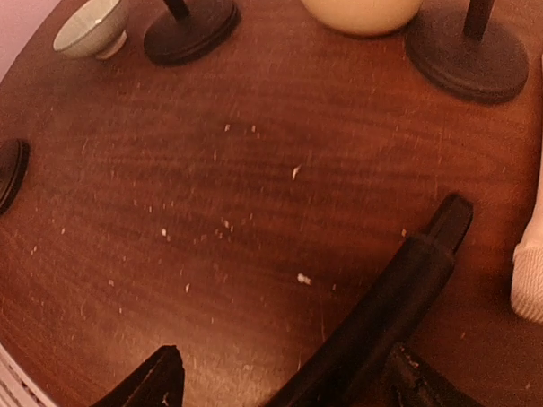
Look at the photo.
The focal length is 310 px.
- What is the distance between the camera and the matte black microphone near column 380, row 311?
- 12.9 centimeters.
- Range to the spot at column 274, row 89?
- 22.6 centimeters.
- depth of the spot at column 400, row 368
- 7.5 centimeters.
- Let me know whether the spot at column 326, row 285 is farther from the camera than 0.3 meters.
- No.
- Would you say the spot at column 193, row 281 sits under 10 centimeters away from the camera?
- No.
